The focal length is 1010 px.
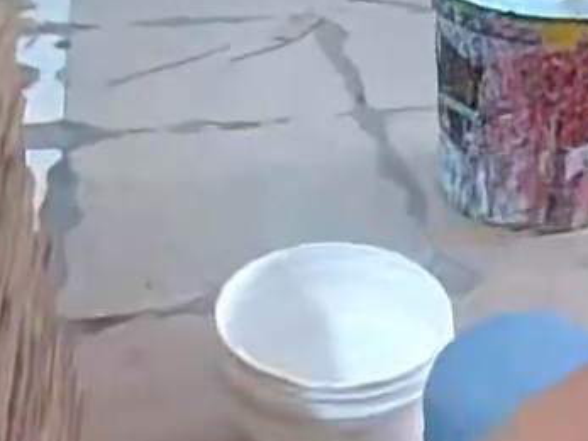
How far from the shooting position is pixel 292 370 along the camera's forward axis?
839 millimetres

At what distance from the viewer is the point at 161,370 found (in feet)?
3.610

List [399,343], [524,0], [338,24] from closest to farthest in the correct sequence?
1. [399,343]
2. [524,0]
3. [338,24]

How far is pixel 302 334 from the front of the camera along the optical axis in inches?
34.05

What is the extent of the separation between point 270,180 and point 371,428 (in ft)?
2.273

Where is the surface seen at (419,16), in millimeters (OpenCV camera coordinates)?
(247, -402, 1964)

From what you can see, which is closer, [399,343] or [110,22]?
[399,343]

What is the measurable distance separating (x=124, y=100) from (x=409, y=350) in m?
0.924

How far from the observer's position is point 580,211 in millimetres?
1333

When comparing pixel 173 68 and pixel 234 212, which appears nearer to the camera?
pixel 234 212

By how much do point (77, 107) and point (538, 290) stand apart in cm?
81.4

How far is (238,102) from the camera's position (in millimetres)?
1630

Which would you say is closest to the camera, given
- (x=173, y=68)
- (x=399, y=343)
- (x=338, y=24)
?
(x=399, y=343)

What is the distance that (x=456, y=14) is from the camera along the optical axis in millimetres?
1236

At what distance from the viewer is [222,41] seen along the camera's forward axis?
1827 millimetres

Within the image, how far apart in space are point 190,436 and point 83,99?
2.681 ft

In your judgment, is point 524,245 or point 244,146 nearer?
point 524,245

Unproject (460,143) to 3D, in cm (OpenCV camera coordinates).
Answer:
(22.1, -10.2, 132.9)

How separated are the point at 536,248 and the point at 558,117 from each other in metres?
0.173

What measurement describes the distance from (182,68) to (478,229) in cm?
62.2

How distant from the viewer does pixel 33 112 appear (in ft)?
5.315

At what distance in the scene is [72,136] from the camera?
5.128ft

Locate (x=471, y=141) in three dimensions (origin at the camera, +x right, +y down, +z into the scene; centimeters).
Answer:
(23.3, -10.3, 130.9)
